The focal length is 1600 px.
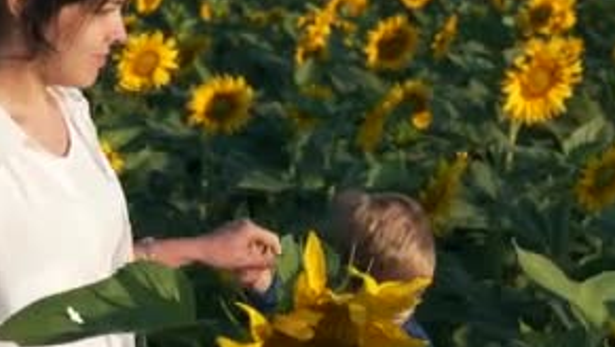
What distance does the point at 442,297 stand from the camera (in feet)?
11.9

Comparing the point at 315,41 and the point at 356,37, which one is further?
the point at 356,37

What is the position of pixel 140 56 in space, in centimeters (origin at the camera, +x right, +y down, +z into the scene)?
(-58, -41, 557)

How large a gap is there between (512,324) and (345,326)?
2177mm

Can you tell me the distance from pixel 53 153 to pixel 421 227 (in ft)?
3.03

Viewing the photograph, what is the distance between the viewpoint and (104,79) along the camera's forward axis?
6.95 m

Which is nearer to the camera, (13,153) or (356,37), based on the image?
(13,153)

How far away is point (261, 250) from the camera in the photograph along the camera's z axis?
220cm

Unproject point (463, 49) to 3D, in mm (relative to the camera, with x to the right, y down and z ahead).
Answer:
(595, -470, 6121)

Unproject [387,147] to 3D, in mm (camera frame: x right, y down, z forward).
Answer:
(258, -85, 5165)

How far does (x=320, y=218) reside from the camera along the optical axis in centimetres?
431

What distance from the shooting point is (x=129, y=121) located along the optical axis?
17.9 ft

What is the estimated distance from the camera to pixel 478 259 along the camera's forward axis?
4159mm

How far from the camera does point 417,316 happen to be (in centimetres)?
350

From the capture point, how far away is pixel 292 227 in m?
4.24

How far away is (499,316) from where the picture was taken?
10.9ft

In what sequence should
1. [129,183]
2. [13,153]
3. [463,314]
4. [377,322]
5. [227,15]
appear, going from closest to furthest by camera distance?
[377,322], [13,153], [463,314], [129,183], [227,15]

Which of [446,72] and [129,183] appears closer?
[129,183]

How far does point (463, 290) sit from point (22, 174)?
5.19 ft

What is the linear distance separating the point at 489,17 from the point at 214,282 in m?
4.63

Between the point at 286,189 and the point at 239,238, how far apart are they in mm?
2358

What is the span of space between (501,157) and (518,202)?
87 cm

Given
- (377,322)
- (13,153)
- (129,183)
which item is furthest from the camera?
(129,183)
